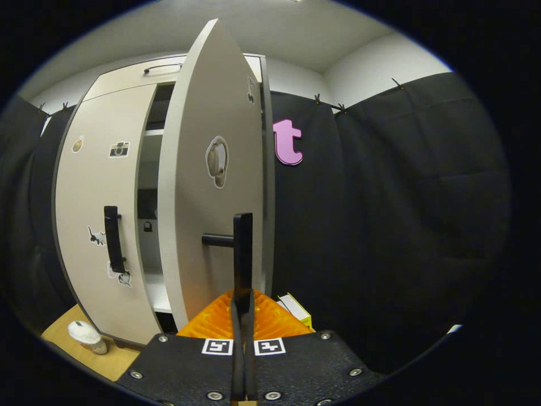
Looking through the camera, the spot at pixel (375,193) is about 36.5 cm away.
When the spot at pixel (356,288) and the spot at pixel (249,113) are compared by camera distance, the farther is the spot at pixel (356,288).
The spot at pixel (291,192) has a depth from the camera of 38.5 cm.
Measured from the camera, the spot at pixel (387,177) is 33.4 cm away.
